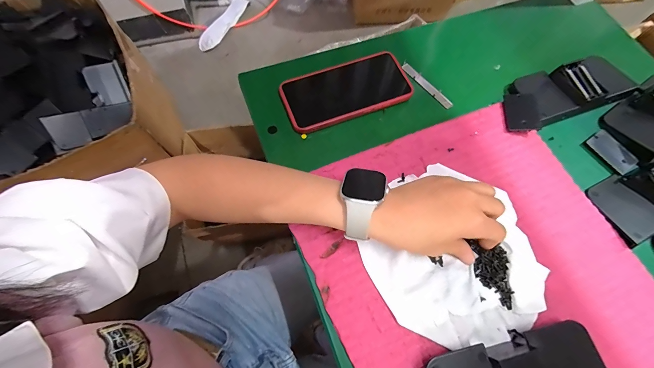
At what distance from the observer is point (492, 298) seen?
279 mm

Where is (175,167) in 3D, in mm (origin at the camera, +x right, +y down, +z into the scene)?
(-160, -17, 297)

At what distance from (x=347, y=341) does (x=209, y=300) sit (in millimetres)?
298

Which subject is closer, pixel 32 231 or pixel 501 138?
pixel 32 231

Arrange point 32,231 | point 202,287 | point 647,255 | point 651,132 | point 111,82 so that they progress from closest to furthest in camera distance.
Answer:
point 32,231 < point 647,255 < point 651,132 < point 202,287 < point 111,82

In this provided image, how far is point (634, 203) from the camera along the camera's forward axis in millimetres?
329

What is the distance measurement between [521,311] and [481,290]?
0.138 ft

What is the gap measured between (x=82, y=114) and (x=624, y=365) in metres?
0.923

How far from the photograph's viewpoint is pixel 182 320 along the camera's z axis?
404 millimetres

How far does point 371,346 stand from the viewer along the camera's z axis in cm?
26.5

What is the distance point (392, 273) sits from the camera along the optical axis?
28.5cm

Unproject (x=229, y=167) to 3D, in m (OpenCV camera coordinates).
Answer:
(-0.104, -0.018, 0.302)

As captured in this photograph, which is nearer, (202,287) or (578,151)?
(578,151)

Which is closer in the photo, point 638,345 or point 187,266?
point 638,345

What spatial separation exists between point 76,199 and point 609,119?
597 mm

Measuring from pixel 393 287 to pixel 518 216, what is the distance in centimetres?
16.8

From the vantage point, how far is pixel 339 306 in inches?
10.99

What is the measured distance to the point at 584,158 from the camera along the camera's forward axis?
360 millimetres

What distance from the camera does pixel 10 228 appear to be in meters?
0.177

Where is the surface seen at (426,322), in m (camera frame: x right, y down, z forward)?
(0.096, 0.132, 0.270)

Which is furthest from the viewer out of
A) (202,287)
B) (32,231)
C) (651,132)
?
(202,287)

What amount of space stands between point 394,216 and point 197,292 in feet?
1.294

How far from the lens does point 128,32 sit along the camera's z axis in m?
1.268
